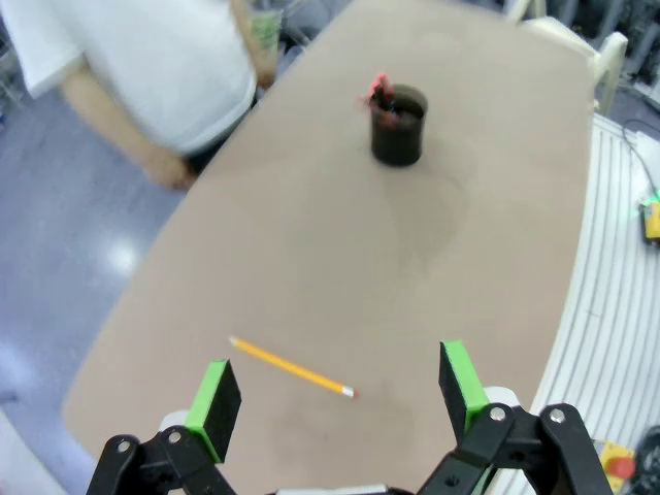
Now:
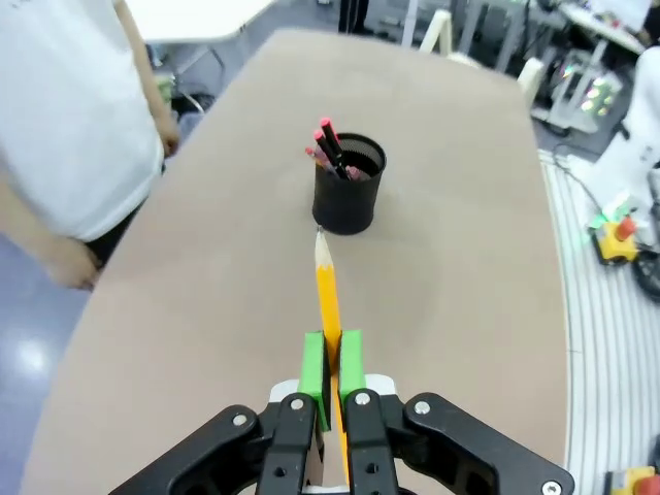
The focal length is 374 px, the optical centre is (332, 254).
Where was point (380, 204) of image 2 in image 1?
[425, 146]
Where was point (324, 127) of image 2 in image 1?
[381, 79]
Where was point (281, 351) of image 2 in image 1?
[323, 249]
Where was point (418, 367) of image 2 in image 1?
[427, 282]
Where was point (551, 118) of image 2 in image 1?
[653, 94]
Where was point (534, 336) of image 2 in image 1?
[538, 282]
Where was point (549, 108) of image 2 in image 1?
[650, 85]
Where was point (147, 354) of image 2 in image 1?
[224, 240]
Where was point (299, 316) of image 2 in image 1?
[343, 225]
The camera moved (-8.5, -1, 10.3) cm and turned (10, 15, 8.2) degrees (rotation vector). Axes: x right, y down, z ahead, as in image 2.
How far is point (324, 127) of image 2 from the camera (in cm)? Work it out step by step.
Same point in image 1: (381, 79)
Lens distortion: too large to triangulate
Depth ≈ 41.6 cm
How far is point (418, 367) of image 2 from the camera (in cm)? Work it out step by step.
Same point in image 1: (427, 282)
Lens distortion: small
With the camera's turn undone = (427, 282) rotated by (-10, -15, -8.2) degrees = (336, 340)
Parallax in x = 336 − 418 = -82 px
Pixels from centre = 336 − 332 = 4 px
Depth = (focal length × move right − pixels from centre × move ahead) ÷ parallax = (374 × (-8.5) − 4 × 10.3) ÷ (-82) = (-3179 − 41.2) ÷ (-82) = -3220.2 ÷ (-82) = 39.3 cm
